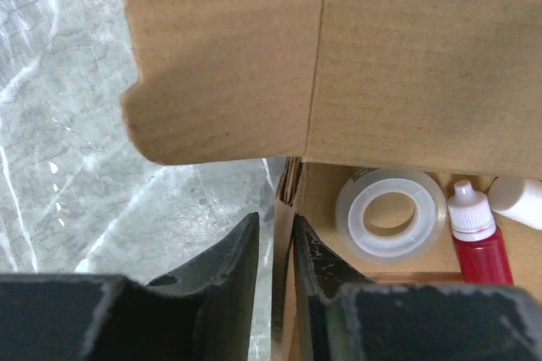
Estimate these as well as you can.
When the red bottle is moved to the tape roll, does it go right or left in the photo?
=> Left.
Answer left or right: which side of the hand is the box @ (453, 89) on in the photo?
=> Right.
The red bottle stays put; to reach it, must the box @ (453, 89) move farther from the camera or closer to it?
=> Farther.
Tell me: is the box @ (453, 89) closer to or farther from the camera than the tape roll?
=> Closer.
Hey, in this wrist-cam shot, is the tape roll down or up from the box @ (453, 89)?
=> Down.
